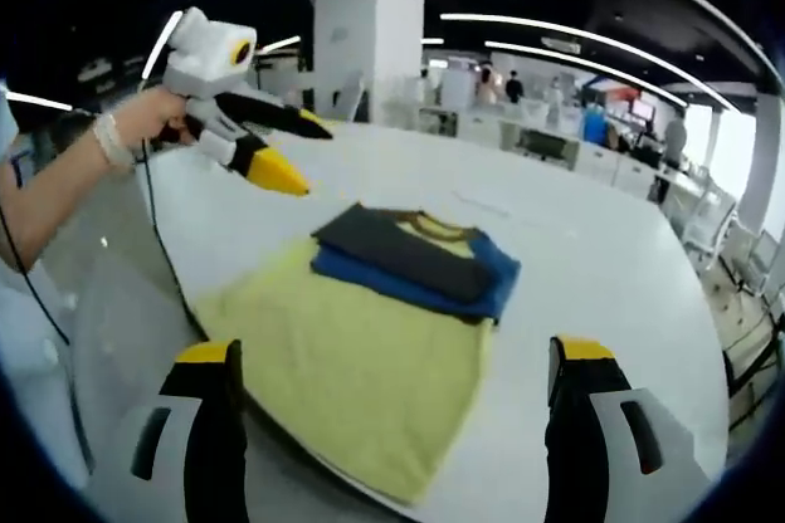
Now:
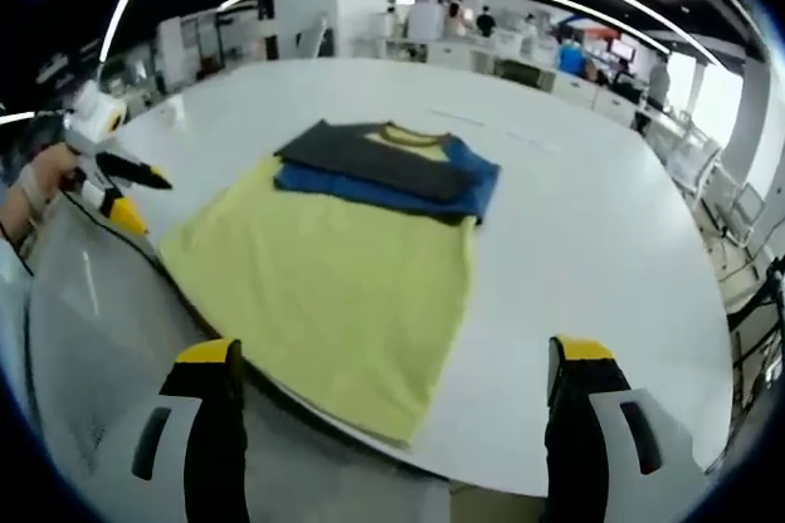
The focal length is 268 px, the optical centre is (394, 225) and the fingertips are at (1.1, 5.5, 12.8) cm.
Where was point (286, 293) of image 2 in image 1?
[318, 376]
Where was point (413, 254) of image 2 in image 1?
[433, 352]
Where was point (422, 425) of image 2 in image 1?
[427, 489]
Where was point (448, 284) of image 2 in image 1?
[462, 380]
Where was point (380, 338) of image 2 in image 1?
[399, 420]
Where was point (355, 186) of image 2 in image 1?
[385, 279]
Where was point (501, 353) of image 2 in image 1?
[502, 437]
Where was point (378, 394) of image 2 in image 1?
[392, 463]
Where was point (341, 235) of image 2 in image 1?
[370, 327]
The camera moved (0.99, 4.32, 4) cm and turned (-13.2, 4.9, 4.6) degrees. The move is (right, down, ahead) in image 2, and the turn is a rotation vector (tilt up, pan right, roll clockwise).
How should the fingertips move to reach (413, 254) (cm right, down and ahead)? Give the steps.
In image 1: (433, 352)
Lens distortion: too large to triangulate
Estimated depth ≈ 26.7 cm
Right of the camera = (x − centre x) × depth ÷ focal length = (413 − 394) × 26.7 ÷ 268 = 1.9 cm
Down from the camera = (y − centre y) × depth ÷ focal length = (254 − 225) × 26.7 ÷ 268 = 2.9 cm
Offset = (right, down, depth) − fingertips = (1.9, 2.9, 26.7) − (1.1, 5.5, 12.8) = (0.8, -2.6, 13.9) cm
Between the fingers? no
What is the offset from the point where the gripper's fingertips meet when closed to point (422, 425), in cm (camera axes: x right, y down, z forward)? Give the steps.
In image 1: (427, 489)
Lens distortion: too large to triangulate
Estimated depth ≈ 15.1 cm
Right of the camera ≈ 2.0 cm
Down from the camera ≈ 14.3 cm
Offset = (right, down, depth) − fingertips = (2.0, 14.3, 15.1) − (1.1, 5.5, 12.8) = (0.9, 8.8, 2.3) cm
Between the fingers? no
